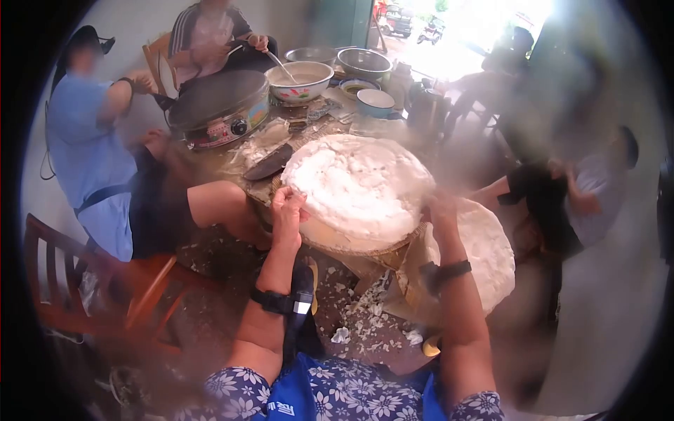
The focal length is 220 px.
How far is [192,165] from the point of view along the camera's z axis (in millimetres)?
587

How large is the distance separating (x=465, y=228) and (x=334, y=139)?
48.0 centimetres

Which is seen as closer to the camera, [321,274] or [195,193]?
[195,193]

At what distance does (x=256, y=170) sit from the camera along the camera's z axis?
53.9cm

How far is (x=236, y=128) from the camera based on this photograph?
1.784 feet

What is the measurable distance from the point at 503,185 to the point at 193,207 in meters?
1.202

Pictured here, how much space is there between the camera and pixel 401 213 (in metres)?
0.454

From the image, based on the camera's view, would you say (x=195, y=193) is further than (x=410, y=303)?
No

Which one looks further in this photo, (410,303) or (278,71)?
(278,71)

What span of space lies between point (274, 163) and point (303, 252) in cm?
47.0

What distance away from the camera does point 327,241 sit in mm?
449

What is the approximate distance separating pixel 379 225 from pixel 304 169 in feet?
0.700

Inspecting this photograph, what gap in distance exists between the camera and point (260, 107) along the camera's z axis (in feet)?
1.989

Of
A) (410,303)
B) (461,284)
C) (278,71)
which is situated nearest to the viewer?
(461,284)

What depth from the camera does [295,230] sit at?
1.200 feet

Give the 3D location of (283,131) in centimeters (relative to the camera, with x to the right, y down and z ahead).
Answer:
(-20.3, -24.4, 62.7)

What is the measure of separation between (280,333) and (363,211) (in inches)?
11.15

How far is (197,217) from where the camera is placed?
0.429 m

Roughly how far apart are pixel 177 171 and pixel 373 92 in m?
0.834

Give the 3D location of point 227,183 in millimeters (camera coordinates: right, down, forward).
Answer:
(-297, -63, 469)

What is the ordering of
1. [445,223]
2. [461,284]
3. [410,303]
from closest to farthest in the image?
[461,284]
[445,223]
[410,303]

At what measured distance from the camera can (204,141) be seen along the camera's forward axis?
0.525 m

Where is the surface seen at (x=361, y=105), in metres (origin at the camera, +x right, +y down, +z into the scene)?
(0.052, -0.402, 0.763)
